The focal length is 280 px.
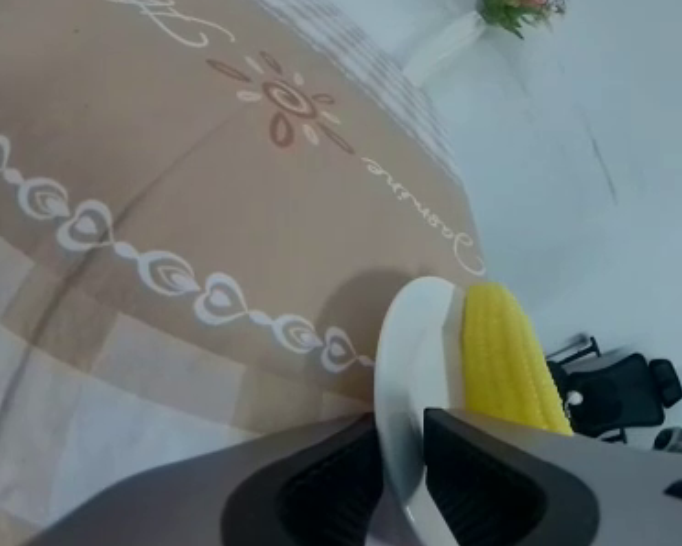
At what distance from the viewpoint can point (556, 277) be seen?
96.6 centimetres

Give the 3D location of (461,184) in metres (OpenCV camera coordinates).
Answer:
(0.180, -0.140, 0.387)

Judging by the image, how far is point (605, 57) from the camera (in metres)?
0.376

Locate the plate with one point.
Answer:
[413, 367]

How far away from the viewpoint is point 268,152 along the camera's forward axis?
0.151 metres

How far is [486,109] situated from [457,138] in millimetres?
111

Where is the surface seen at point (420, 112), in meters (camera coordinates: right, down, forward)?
(0.134, -0.294, 0.448)

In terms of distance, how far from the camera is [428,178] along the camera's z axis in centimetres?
29.6

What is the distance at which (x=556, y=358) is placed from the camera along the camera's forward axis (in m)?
1.375

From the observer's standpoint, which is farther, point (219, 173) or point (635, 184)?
point (635, 184)

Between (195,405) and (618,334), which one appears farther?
(618,334)

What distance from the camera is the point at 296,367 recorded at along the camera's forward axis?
0.104 meters

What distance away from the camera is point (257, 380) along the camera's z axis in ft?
0.307

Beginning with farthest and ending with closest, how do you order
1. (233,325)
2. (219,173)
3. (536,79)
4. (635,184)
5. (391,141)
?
(635,184), (536,79), (391,141), (219,173), (233,325)

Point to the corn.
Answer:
[506, 360]

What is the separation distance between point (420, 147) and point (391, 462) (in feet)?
1.175

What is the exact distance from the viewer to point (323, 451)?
0.073 meters

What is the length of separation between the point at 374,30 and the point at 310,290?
693mm

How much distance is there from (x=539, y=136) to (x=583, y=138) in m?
0.139
